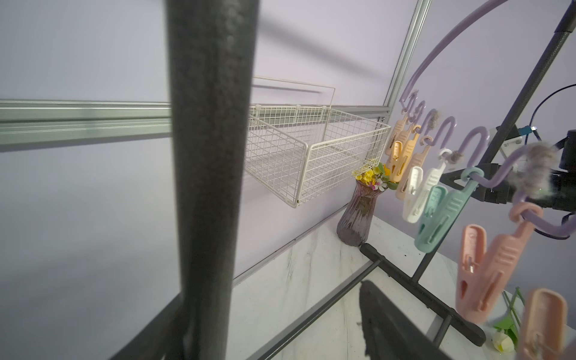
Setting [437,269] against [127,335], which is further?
[437,269]

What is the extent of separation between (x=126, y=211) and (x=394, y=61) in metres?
0.85

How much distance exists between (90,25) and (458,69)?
0.88 meters

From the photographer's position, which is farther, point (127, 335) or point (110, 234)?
point (127, 335)

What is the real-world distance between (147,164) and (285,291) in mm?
407

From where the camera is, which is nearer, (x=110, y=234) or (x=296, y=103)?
(x=110, y=234)

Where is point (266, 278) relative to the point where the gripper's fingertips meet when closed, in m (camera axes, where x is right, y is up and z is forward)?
(-0.043, -0.194, 0.428)

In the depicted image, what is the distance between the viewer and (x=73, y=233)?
24.8cm

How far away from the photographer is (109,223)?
0.892 feet

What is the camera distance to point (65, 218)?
23.7 cm

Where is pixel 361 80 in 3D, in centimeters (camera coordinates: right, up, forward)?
(22.7, 26.5, 58.8)

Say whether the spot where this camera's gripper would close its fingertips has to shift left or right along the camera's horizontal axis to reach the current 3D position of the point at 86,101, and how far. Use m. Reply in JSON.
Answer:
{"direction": "left", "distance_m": 0.204}

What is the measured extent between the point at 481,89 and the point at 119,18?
0.87 metres

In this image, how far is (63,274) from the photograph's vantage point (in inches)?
10.13

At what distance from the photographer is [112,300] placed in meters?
0.32

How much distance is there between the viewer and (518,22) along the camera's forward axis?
1.751 feet

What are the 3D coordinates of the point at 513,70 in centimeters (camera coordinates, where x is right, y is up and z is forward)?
(63.6, 27.7, 55.8)

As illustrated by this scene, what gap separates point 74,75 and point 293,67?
1.009 feet

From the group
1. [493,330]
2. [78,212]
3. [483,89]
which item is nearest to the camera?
[78,212]

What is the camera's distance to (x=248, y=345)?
0.39 m

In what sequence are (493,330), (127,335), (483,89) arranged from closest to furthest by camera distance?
(127,335), (493,330), (483,89)

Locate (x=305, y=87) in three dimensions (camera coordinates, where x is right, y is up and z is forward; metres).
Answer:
(0.047, 0.179, 0.432)

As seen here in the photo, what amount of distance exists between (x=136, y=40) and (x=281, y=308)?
0.51 m

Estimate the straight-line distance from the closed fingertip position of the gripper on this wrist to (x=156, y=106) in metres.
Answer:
0.25

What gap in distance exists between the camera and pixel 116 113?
0.716 feet

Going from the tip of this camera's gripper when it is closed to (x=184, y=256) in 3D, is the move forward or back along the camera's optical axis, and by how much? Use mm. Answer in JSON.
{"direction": "back", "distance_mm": 40}

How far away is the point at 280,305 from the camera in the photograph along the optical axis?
468 mm
